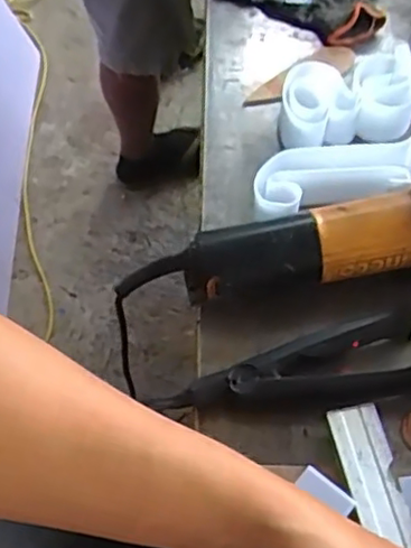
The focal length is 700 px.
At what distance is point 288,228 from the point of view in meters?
0.525

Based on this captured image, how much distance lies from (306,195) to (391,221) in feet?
0.288

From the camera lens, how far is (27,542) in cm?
48.4

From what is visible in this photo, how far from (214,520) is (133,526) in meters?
0.036

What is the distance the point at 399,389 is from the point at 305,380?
0.224 ft

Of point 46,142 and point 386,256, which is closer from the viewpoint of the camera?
point 386,256

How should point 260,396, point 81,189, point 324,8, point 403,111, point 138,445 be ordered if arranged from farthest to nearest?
point 81,189
point 324,8
point 403,111
point 260,396
point 138,445

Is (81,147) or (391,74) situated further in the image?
(81,147)

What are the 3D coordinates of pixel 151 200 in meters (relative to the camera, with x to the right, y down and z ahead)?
(-0.119, -0.158, 1.574)

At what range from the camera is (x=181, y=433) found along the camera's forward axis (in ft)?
1.025

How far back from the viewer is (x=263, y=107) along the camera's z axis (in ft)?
2.228

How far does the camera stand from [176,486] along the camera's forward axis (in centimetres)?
29.9

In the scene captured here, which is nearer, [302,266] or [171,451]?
[171,451]

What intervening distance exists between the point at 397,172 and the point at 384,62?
134 mm

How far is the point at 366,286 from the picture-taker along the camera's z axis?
549mm

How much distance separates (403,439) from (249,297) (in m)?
0.156

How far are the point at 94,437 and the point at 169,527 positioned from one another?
0.058 metres

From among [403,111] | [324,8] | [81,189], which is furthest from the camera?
[81,189]

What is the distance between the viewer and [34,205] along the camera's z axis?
155.6 cm

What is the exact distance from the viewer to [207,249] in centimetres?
52.3

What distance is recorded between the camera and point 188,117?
5.596 feet

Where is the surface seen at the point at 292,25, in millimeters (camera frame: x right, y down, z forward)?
(88, -248, 747)

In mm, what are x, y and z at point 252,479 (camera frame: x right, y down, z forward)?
(22, 94, 311)
